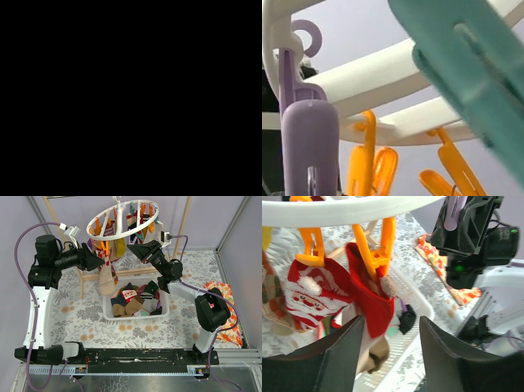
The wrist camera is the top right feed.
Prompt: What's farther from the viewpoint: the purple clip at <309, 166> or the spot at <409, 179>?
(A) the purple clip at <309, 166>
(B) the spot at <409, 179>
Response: B

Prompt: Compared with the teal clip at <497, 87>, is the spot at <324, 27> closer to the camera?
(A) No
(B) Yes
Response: A

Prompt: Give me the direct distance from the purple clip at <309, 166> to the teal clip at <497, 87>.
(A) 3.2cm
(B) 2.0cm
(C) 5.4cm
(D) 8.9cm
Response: C

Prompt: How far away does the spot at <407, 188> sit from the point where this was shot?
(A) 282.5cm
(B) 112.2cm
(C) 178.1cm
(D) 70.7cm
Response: D

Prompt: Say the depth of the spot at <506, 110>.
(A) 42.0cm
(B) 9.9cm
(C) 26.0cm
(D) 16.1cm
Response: B

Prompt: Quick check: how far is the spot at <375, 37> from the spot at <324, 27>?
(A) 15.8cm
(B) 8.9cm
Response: B

